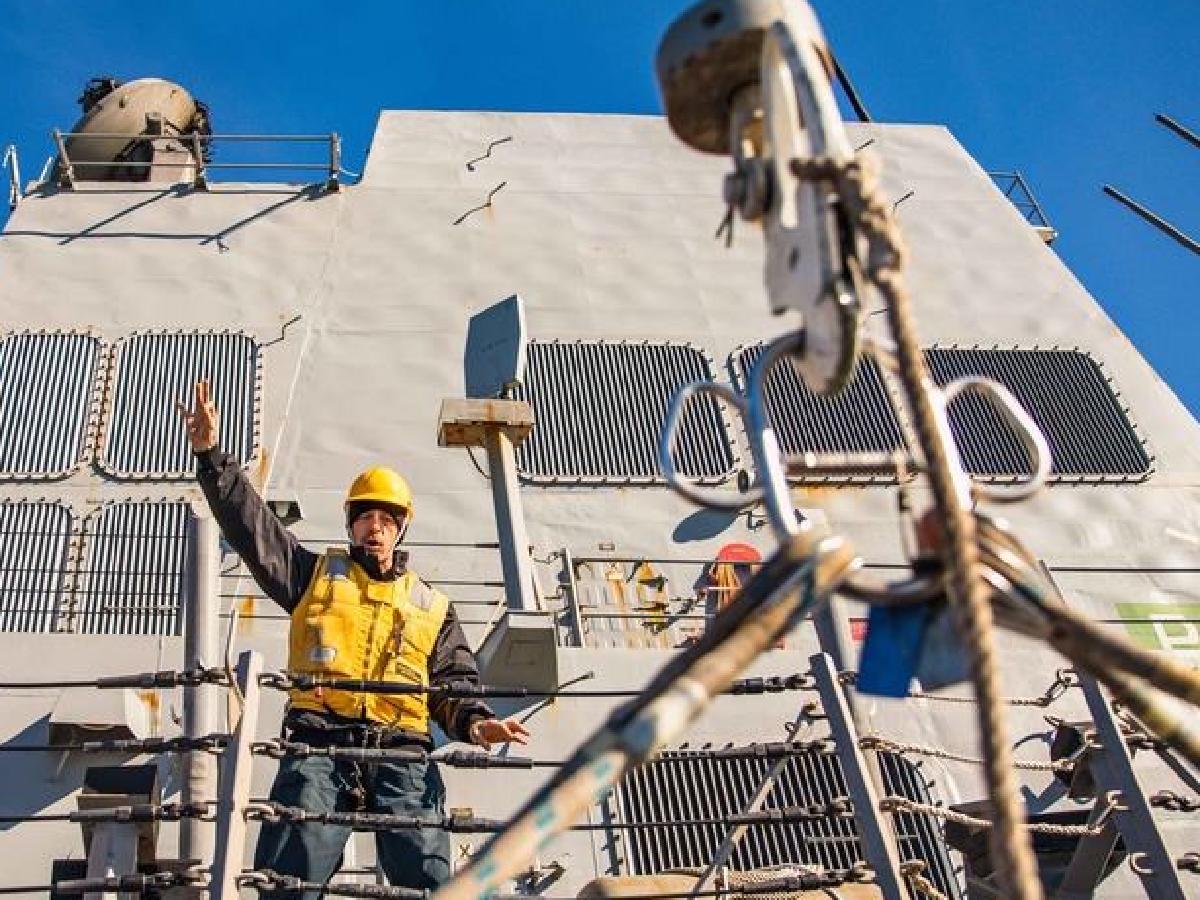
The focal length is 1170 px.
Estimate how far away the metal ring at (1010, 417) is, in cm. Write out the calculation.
Edge pixels: (950, 381), (1033, 497)
Real span ≈ 18.9 cm
Span in the image = √((1033 - 950)² + (497 - 381)²) = 143 px
Distance from the camera = focal length · real span / span in the image = 1170 · 18.9 / 143 = 154.6 cm
